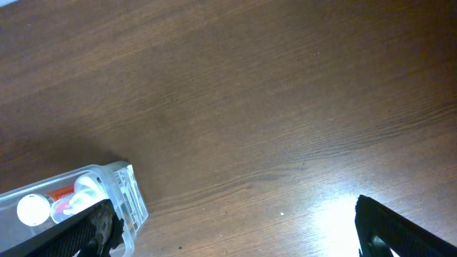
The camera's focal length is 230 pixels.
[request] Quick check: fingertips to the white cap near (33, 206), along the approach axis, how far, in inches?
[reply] Still 4.6 in.
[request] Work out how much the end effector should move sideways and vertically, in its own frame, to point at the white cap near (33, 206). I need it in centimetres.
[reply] The gripper should go 21.0 cm left and 11.1 cm down.
